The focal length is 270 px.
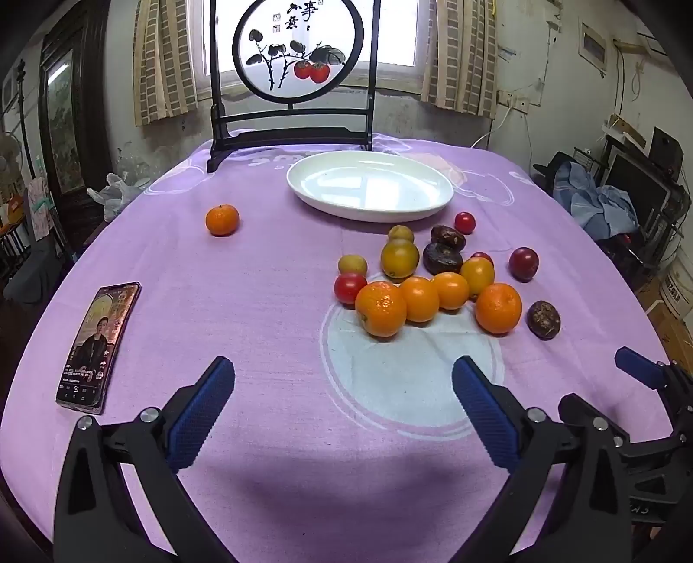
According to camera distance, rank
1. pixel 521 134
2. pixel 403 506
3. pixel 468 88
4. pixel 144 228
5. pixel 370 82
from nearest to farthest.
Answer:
pixel 403 506 → pixel 144 228 → pixel 370 82 → pixel 468 88 → pixel 521 134

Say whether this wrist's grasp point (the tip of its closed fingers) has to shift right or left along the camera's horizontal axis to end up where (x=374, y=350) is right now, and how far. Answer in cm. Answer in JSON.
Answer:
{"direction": "right", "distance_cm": 2.6}

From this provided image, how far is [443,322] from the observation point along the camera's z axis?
0.23 m

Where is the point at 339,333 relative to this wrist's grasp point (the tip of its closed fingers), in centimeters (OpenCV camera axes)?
(-0.2, 0.4, 8.5)

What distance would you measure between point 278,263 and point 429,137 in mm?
1130

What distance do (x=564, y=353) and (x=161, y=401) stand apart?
36.8 centimetres

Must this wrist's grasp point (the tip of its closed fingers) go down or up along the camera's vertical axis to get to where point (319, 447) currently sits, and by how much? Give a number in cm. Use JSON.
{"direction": "down", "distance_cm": 7.0}

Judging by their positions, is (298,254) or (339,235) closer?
(298,254)

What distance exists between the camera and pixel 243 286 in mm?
249

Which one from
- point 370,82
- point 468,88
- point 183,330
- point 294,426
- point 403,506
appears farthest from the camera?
point 468,88

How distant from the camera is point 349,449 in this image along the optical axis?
0.15 metres

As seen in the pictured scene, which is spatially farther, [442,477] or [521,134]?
[521,134]

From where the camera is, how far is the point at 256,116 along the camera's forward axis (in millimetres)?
476

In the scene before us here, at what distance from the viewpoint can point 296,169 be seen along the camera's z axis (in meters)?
0.40

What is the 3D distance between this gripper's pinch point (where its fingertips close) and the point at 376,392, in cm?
6.8

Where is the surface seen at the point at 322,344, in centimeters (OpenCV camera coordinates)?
(-1.5, 4.7, 20.7)

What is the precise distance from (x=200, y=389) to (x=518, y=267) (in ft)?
1.05

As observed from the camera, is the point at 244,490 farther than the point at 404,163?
No

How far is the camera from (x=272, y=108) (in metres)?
0.96

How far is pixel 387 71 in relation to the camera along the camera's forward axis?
867mm

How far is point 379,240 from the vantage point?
0.31m

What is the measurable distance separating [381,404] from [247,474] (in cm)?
10.4

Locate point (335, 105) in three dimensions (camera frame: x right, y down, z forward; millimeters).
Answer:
(-32, -781, 968)

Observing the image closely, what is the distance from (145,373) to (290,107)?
546 mm

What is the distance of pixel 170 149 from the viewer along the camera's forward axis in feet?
3.34

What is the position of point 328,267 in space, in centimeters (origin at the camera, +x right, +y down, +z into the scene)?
(-1.5, -1.8, 27.2)

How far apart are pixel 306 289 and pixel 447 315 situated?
0.13 metres
